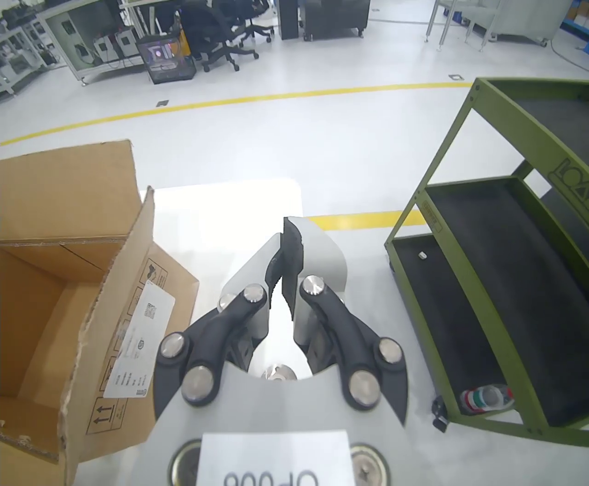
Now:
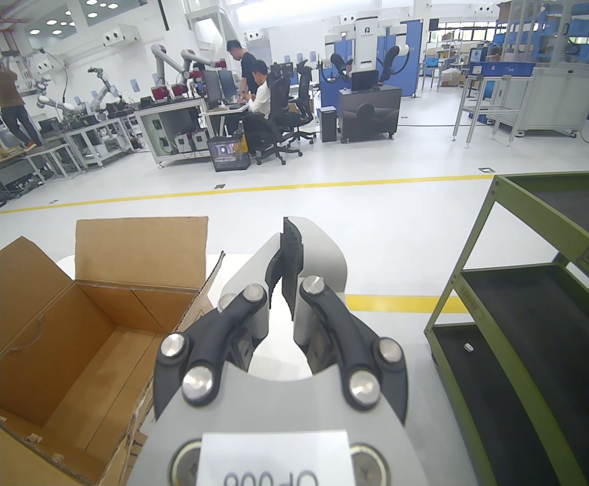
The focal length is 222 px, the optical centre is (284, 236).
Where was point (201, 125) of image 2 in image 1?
[126, 22]
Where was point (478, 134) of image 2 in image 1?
[452, 36]
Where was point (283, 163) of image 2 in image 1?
[236, 68]
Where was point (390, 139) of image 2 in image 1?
[359, 37]
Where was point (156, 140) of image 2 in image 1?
[71, 48]
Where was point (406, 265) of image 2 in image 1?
[372, 183]
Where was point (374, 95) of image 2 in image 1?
out of view
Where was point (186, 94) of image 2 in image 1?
out of view
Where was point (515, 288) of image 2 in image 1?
[473, 201]
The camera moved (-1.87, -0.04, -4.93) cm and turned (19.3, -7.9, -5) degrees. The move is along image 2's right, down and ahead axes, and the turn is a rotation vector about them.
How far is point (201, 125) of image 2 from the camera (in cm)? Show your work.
Match in image 1: (126, 22)
Lens distortion: too large to triangulate
Depth by eye ≈ 351.5 cm
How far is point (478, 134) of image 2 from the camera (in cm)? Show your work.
Match in image 1: (452, 36)
Lens distortion: too large to triangulate
Depth by eye ≈ 289.8 cm
